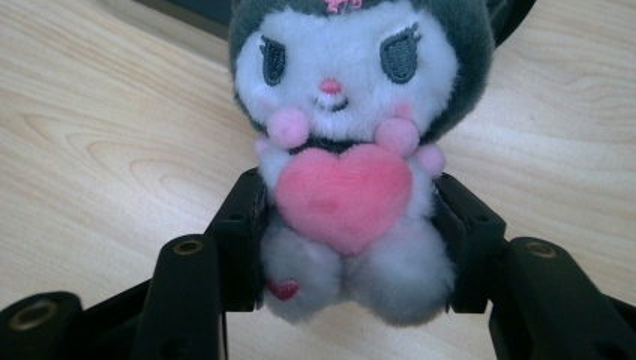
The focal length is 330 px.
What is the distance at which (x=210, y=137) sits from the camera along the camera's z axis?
0.643 ft

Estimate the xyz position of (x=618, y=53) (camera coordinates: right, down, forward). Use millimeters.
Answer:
(173, -73, 187)

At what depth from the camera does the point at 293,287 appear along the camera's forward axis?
72 mm

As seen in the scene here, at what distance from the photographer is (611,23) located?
188 millimetres

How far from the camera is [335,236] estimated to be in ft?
0.228

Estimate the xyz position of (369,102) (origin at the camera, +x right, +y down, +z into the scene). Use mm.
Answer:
(11, -16, 68)

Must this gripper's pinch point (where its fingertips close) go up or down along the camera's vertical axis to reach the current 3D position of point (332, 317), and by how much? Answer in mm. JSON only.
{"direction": "down", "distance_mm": 73}

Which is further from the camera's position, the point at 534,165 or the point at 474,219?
the point at 534,165

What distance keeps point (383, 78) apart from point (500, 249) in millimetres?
45

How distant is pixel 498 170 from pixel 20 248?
29.1 cm

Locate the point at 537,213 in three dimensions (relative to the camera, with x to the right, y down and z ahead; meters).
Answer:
(0.126, 0.020, 0.186)

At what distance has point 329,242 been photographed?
0.232ft

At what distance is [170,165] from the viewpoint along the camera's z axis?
0.645ft

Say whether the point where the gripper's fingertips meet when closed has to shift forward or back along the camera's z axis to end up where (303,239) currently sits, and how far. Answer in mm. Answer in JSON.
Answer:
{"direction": "back", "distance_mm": 39}

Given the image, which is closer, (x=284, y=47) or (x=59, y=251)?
(x=284, y=47)

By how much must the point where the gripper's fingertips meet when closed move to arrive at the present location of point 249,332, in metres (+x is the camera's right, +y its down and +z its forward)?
(-0.048, 0.083, 0.078)

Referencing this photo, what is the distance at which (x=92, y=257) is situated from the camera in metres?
0.196

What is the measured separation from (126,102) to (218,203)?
8.5 centimetres

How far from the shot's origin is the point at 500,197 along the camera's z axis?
187 millimetres

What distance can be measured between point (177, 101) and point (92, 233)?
0.096 m

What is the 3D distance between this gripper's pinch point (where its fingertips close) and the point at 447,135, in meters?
0.107

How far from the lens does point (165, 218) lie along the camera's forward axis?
0.195 metres

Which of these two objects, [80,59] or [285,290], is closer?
[285,290]

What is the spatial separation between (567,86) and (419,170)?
0.554ft

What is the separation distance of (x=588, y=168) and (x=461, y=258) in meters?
0.168
